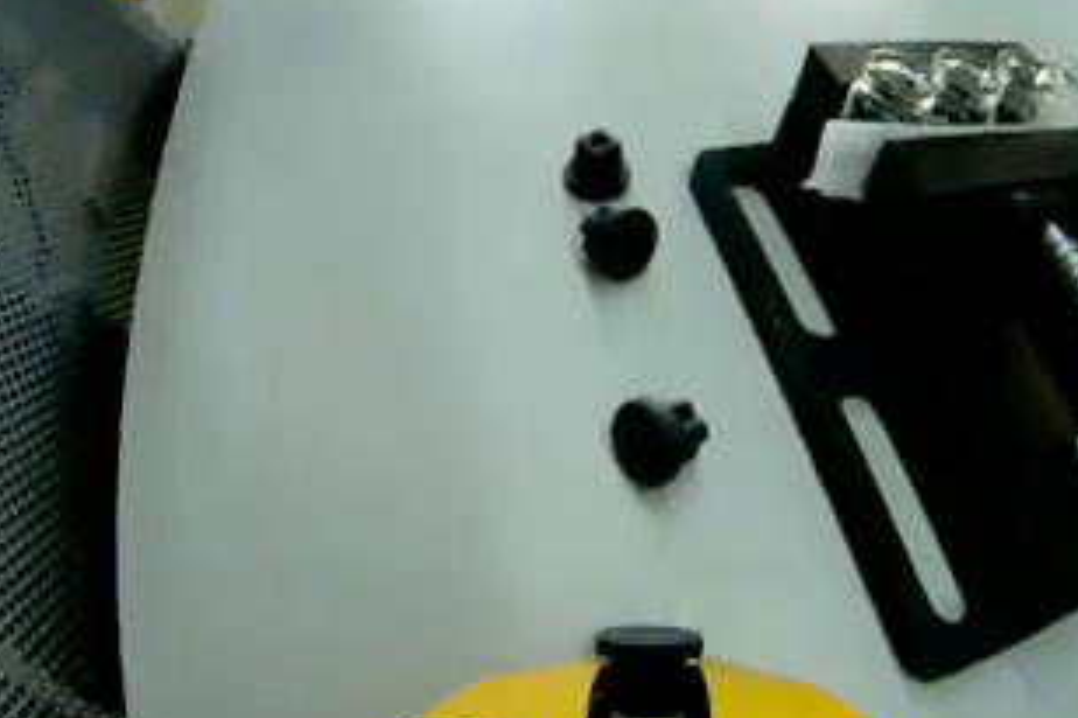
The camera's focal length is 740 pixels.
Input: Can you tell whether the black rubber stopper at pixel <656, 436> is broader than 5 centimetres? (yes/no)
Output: no
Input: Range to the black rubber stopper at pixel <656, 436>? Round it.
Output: 15 centimetres
